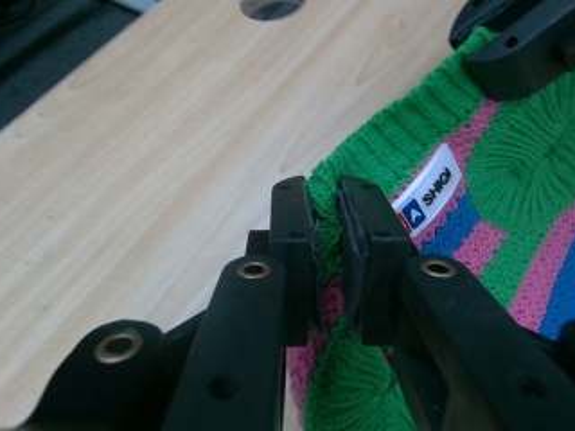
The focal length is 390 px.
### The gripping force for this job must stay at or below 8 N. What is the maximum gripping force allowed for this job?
8 N

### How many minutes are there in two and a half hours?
There are 150 minutes in two and a half hours.

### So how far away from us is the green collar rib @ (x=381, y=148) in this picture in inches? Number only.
4.4

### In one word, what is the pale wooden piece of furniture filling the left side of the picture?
Table

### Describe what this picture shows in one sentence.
Black gripper jaws are pinching the ribbed edge of a green, pink and blue knitted item with a white label, above a pale wooden surface.

